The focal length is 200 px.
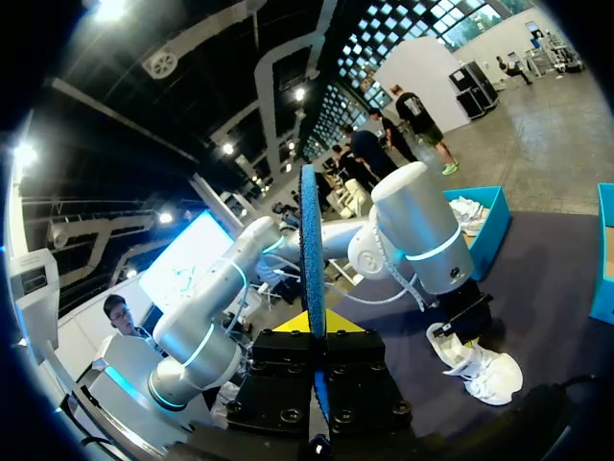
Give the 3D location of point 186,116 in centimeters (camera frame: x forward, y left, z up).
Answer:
(340.0, 317.6, 283.9)

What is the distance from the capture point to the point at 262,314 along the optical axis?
157.76 inches

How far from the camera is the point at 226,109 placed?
4247mm

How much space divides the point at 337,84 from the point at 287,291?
6.642m

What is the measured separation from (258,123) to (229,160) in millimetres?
1577

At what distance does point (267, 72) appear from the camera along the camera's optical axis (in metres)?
3.916

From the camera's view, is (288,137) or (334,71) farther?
(288,137)

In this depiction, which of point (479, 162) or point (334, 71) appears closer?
point (479, 162)

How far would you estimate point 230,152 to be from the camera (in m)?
5.649

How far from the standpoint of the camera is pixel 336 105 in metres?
6.075

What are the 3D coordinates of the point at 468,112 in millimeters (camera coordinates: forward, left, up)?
(3456, -3887, 3222)

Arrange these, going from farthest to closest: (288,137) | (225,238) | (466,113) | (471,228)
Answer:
(288,137) → (466,113) → (225,238) → (471,228)

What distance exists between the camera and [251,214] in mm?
6358

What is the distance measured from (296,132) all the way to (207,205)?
4.067 m

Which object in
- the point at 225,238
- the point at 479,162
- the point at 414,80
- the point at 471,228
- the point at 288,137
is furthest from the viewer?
the point at 288,137

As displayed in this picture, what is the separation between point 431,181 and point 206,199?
6.445m

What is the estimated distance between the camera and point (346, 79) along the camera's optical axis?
5.219 m

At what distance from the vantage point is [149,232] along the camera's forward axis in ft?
14.614

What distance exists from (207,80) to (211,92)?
1.344ft

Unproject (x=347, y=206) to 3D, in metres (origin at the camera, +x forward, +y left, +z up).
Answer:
(3.078, -0.427, 0.449)

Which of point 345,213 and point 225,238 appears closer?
point 225,238

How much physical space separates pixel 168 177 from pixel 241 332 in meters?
4.525

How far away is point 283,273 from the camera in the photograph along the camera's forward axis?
9.716 feet
